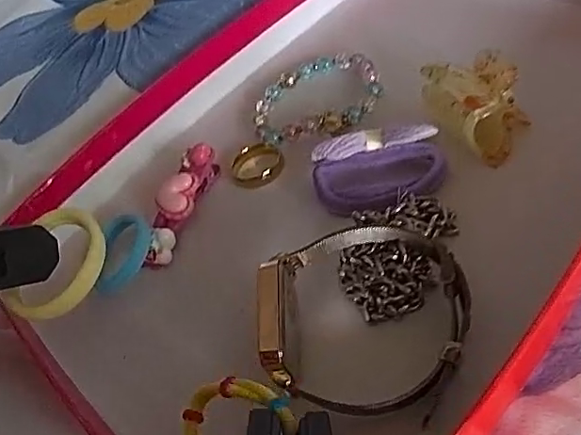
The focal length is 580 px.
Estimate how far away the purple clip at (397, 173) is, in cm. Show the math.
True size ≈ 4.8 cm
Endpoints: (316, 193), (446, 162)
Size in pixels = √((446 − 316)² + (193 − 162)²) = 134 px
Distance from the camera = focal length × true size / size in pixels = 580 × 4.8 / 134 = 20.8 cm
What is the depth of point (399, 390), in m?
0.157
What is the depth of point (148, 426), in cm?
17.9
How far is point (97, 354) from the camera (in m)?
0.206
